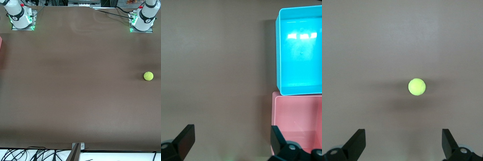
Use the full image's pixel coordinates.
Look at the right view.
Prompt: Report the depth value at the ball at pixel [417, 86]. Answer in centimeters.
Response: 48.0

Prompt: Relative to the gripper, how far over to the left or right is the ball at pixel [417, 86], in centimeters? Positive means right.
Response: 2.7

